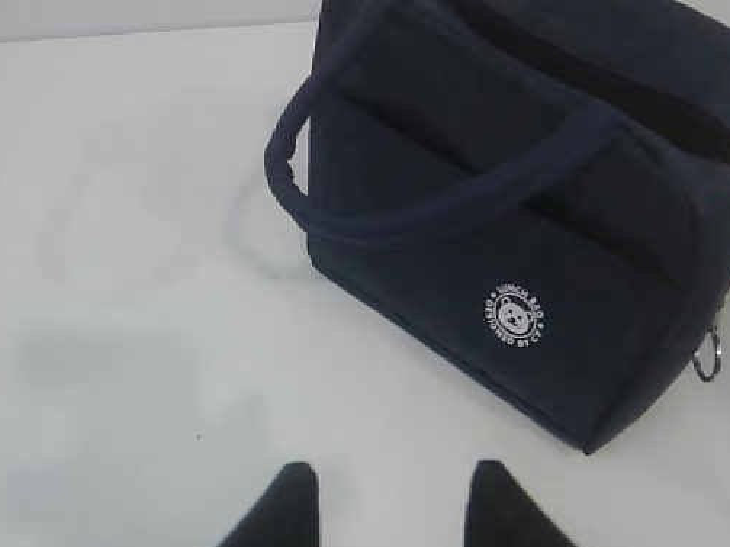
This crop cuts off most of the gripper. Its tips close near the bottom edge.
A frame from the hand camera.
Question: Does the robot need to move its hand up or down, as its camera sees things, to point at the bag @ x=542, y=174? Reply in plain English.
Answer: In the picture, up.

Question: fingers to the white logo how far
Report lengths in cm. Reply in plain English.
Answer: It's 27.7 centimeters.

Question: What's the sideways correction so the jaws line up with the bag @ x=542, y=174, in cm? Reply in plain English.
Answer: Looks like 6.5 centimeters to the right.

Question: Along the approach axis only, how far from the fingertips to the bag @ x=542, y=174, in cm? Reply in plain English.
Answer: Around 20.5 centimeters forward.

